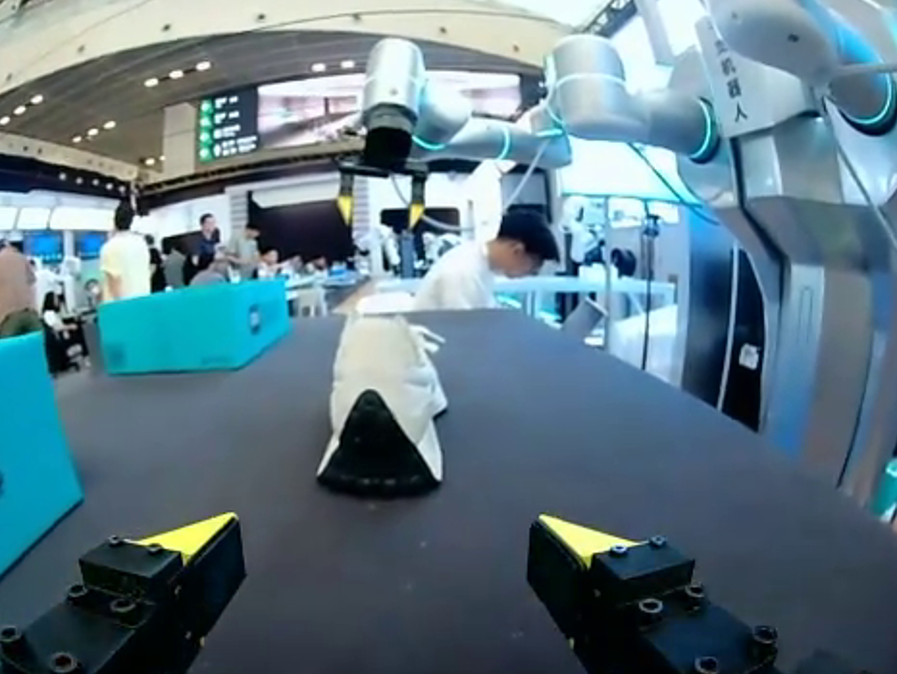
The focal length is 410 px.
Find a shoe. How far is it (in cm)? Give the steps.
Location: (382, 453)
Edges: (379, 495), (388, 316)
Span in pixels = sqrt((388 - 379)^2 + (495 - 316)^2) = 179 px
True span ≈ 12.4 cm
Distance = focal length * true span / span in pixels = 410 * 12.4 / 179 = 28.4 cm
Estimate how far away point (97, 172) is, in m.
5.736
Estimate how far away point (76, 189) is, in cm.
531.7
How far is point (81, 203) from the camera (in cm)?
547.6
